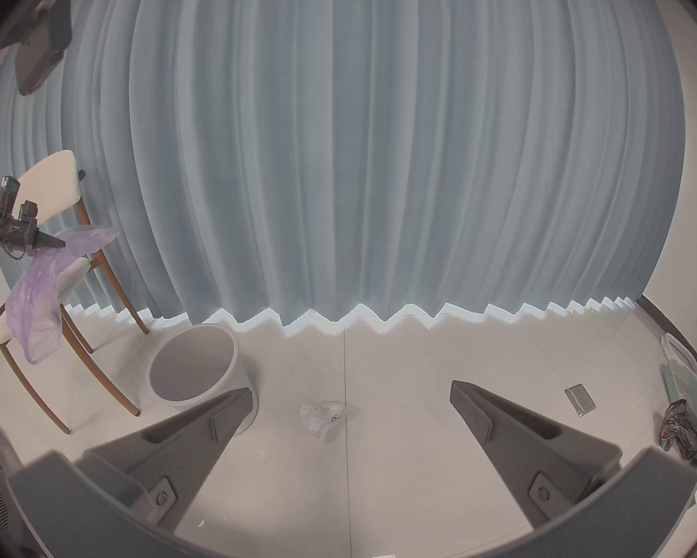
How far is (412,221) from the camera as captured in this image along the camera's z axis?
23.77 inches

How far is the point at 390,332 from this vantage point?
29.47 inches

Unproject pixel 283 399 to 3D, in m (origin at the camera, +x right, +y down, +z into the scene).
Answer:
(-0.187, 0.341, 0.548)

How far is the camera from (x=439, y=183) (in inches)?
21.82

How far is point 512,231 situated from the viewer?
603 millimetres

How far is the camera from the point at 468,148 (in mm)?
482

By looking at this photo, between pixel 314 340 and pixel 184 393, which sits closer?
pixel 184 393

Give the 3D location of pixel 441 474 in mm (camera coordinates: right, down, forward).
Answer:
(211, 448, 358)

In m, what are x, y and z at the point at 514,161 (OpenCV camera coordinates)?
(0.484, -0.351, 0.486)

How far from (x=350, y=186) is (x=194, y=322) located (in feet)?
2.565

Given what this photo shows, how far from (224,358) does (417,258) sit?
2.195 ft

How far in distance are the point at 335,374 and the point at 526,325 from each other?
2.574ft

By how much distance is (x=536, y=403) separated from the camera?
454 mm

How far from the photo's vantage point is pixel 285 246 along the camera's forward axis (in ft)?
2.146

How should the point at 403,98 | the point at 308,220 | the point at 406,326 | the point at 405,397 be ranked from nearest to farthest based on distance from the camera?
1. the point at 403,98
2. the point at 405,397
3. the point at 308,220
4. the point at 406,326

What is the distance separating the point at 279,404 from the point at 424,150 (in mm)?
792

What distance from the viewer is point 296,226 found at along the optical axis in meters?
0.659

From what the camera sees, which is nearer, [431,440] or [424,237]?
[431,440]

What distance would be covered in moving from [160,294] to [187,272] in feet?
0.762

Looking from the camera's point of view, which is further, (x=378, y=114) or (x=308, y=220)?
(x=308, y=220)

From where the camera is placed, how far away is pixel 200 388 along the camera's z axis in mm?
501

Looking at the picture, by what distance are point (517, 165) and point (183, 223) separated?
42.98 inches

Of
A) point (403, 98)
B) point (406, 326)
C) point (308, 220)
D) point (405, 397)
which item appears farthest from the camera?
point (406, 326)
